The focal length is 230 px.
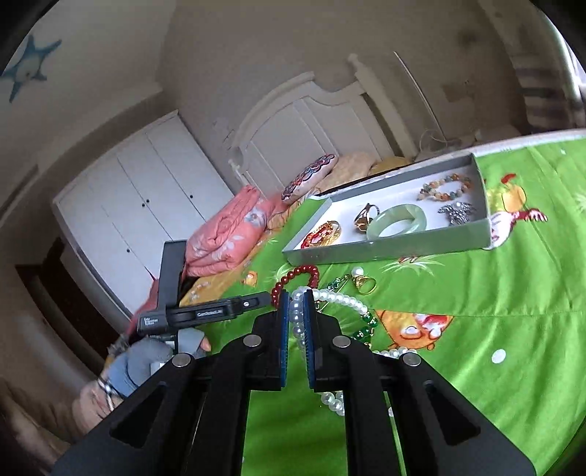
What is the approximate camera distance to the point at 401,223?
0.270 metres

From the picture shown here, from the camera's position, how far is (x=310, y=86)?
1.008m

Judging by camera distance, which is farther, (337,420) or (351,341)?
(337,420)

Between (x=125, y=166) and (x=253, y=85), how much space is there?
153.8 centimetres

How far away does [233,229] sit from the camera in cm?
119.1

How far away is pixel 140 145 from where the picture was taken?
1.781m

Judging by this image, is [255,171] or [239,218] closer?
[239,218]

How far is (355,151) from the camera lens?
113.6 cm

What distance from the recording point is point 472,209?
18.8 centimetres

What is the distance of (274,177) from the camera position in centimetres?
172.5

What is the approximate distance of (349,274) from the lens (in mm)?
260

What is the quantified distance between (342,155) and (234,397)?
1307 millimetres

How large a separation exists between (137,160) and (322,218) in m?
2.289

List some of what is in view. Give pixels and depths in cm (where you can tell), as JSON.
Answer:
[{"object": "pale green jade bangle", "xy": [397, 221]}, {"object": "multicoloured bead bracelet", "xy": [445, 186]}, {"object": "pearl gold ring", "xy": [363, 280]}, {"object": "white pearl necklace", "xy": [344, 298]}, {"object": "dark brooch", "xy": [458, 212], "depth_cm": 19.8}]

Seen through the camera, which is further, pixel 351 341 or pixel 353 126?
pixel 353 126

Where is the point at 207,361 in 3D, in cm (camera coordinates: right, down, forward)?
(-3.1, 4.2, 6.8)

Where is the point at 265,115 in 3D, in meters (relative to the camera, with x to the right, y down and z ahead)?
(-0.200, -0.840, 1.324)

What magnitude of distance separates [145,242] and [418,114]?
2.358 metres
